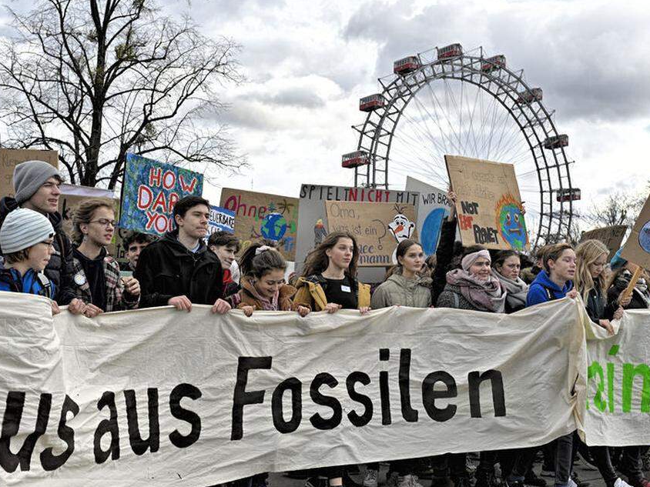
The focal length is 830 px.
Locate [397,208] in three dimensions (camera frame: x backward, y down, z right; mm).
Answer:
(-8926, -379, 779)

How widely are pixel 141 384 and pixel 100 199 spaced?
1.15 meters

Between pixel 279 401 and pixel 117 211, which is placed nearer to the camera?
pixel 279 401

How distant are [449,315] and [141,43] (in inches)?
689

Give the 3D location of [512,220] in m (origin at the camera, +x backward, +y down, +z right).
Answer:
(-7.54, -0.21, 1.69)

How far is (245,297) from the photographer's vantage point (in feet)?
16.5

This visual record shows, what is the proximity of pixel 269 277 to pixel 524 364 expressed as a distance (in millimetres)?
1732

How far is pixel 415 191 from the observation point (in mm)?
11069

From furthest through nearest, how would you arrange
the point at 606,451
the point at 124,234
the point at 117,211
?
the point at 117,211, the point at 124,234, the point at 606,451

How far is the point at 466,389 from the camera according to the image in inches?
203

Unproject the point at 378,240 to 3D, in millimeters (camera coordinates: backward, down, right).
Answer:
(-8542, -31, 548)

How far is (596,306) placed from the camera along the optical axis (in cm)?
568

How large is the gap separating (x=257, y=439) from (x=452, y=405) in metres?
1.31

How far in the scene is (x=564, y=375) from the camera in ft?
17.4

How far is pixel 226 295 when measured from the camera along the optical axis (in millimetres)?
4993

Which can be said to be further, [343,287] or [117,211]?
[117,211]

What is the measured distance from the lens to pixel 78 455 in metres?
3.72

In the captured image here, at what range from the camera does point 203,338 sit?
432cm

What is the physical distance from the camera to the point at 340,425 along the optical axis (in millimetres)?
4765

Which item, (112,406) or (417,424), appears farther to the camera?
(417,424)

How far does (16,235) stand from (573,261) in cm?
344

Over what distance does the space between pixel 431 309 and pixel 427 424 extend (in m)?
0.70

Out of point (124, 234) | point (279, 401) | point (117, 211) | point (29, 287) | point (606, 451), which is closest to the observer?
point (29, 287)
